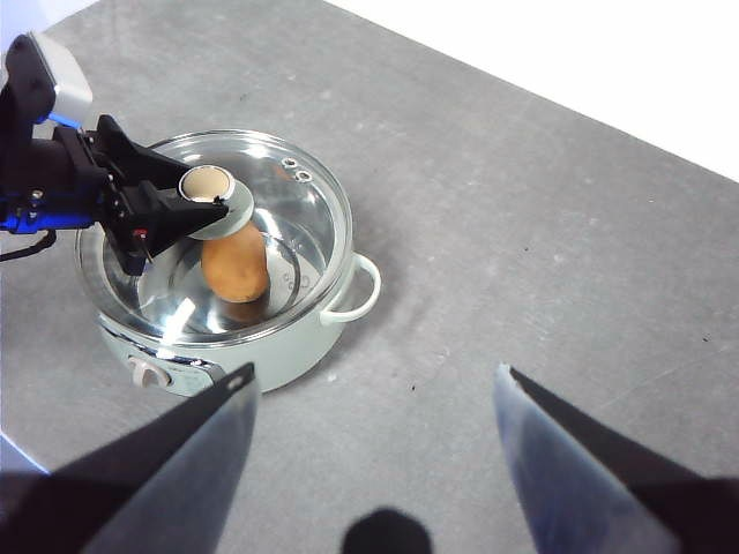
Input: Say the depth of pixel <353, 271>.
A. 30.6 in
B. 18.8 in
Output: B. 18.8 in
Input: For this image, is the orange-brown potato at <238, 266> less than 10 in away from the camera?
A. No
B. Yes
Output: A. No
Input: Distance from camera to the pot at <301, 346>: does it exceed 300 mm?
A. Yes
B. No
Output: A. Yes
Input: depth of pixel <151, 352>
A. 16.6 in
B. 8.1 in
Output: A. 16.6 in
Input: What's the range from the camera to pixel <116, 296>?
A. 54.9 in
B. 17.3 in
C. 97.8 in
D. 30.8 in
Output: B. 17.3 in
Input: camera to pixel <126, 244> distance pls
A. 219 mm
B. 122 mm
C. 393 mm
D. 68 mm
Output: C. 393 mm
